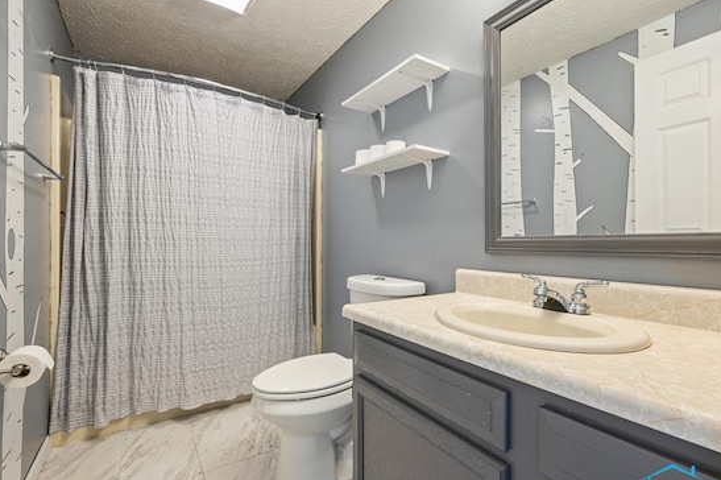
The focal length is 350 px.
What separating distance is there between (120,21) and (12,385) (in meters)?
1.99

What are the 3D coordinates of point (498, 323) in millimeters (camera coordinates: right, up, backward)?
(442, -268, -1116)

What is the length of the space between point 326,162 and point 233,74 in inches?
39.7

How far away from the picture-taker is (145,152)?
192 centimetres

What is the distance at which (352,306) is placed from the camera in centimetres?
113

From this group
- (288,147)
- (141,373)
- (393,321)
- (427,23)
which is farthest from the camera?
(288,147)

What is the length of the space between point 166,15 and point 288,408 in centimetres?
215

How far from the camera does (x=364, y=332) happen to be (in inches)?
42.2

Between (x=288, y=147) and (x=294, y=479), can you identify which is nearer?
(x=294, y=479)

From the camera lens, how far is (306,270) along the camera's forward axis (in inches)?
95.7

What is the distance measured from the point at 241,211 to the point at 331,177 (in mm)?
630

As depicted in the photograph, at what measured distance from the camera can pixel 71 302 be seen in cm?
177

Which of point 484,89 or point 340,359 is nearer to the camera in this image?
point 484,89

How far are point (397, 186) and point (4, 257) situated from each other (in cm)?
153

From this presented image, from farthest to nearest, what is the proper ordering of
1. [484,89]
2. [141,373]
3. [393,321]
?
[141,373] > [484,89] > [393,321]

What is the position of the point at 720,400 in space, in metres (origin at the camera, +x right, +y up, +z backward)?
(0.48, -0.21, -0.46)

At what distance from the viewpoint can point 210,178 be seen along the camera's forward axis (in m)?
2.09

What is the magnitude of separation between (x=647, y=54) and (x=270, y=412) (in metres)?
1.65

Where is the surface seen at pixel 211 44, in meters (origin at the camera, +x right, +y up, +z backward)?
(-0.94, 1.24, -2.28)

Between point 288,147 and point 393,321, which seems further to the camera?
point 288,147

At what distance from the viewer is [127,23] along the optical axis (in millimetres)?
2080

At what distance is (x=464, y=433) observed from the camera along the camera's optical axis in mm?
771

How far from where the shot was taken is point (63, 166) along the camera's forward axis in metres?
1.88
